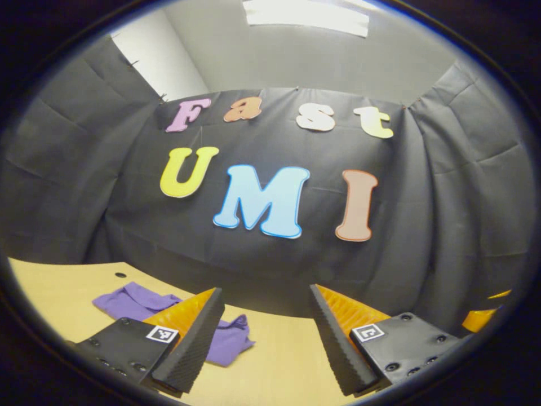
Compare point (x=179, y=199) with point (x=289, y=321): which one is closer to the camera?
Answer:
Point (x=289, y=321)
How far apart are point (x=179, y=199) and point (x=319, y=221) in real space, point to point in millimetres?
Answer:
691 mm
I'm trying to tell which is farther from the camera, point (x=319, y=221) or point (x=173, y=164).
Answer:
Point (x=173, y=164)
